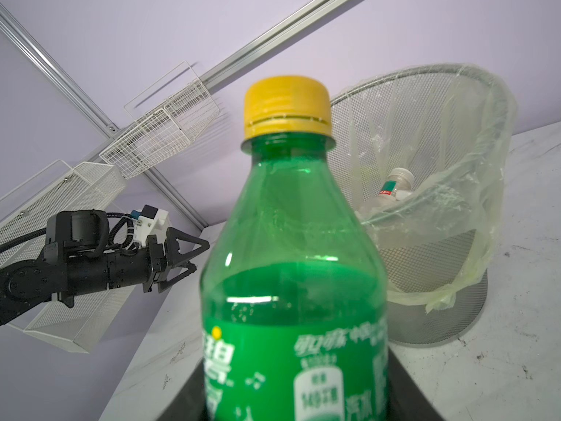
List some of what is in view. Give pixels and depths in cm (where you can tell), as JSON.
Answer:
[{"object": "green plastic bottle", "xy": [292, 254]}, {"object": "bin", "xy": [444, 322], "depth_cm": 29.8}]

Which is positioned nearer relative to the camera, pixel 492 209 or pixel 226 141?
pixel 492 209

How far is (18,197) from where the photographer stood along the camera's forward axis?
60.7cm

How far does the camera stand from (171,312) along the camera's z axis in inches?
28.49

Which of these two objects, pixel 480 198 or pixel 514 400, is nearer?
pixel 480 198

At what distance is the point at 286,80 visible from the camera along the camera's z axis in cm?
7.4

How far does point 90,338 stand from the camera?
54.8cm

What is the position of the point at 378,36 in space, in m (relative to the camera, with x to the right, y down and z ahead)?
(0.192, -0.316, 0.457)

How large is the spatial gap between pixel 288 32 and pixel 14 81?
0.685 m

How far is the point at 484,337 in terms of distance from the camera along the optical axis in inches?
12.36

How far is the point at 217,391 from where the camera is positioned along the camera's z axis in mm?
60

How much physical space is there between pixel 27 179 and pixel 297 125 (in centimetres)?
82.2

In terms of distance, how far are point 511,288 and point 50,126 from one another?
103.7 cm

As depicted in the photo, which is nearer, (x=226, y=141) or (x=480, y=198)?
(x=480, y=198)

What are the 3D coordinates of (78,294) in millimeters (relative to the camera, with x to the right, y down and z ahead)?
(-300, 115, 394)

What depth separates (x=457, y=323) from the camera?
30.7cm

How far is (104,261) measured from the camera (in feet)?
1.347

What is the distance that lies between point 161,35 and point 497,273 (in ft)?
2.544
